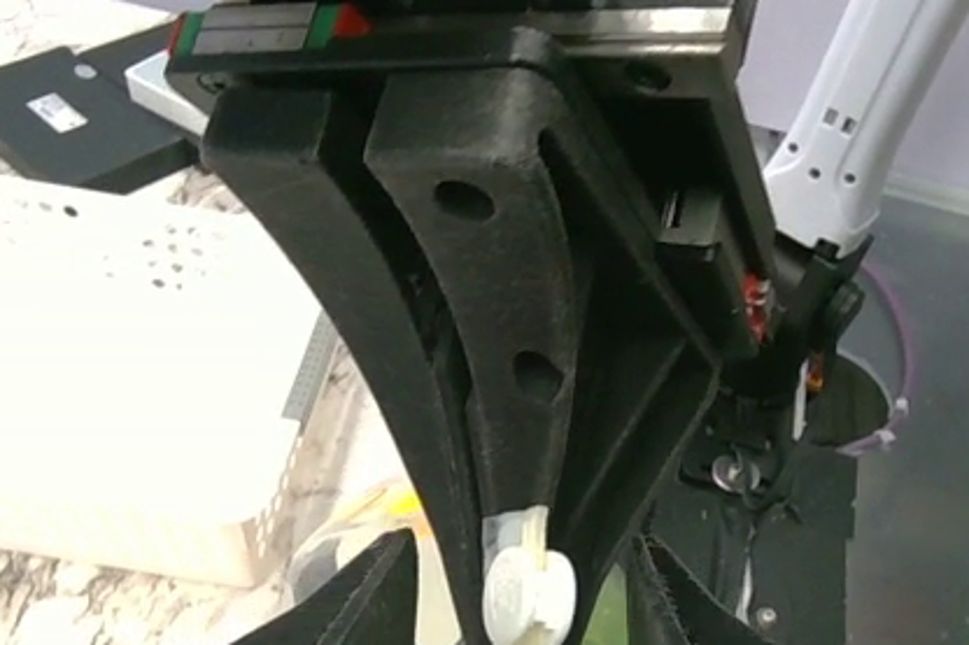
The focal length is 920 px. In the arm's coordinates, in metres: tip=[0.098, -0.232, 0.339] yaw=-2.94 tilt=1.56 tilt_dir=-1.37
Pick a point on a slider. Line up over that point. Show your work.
Slider: at (527, 597)
Spot straight below the gripper: (515, 585)
Error right in the image ≈ 0.002 m
Error up in the image ≈ 0.000 m
Image right, in the arm's axes = (cos(yaw), sin(yaw)) = (cos(-2.94), sin(-2.94)) = (-0.980, -0.200)
Image up, in the arm's axes = (-sin(yaw), cos(yaw)) = (0.200, -0.980)
Move = error right * image right + error up * image up = 0.002 * (-0.980, -0.200) + 0.000 * (0.200, -0.980) = (-0.002, 0.000) m
Goal = tip + move = (0.098, -0.232) + (-0.002, 0.000) = (0.096, -0.232) m
Length of the move = sqrt((-0.002)^2 + 0.000^2) = 0.002 m
Lined up before moving (within 0.02 m)? 0.002 < 0.02, so yes
